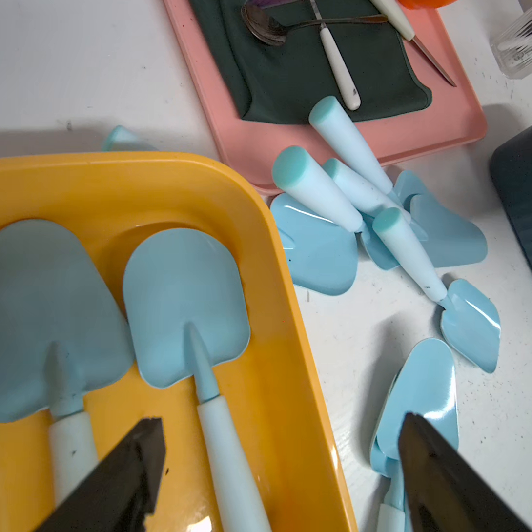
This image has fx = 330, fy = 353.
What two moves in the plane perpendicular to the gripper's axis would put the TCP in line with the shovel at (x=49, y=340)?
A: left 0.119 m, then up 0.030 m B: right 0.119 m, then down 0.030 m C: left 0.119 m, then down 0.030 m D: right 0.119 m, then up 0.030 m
C
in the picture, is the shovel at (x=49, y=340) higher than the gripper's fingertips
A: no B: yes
B
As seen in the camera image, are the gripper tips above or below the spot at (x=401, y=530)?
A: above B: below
A
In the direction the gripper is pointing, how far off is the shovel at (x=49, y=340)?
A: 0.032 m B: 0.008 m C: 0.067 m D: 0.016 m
C
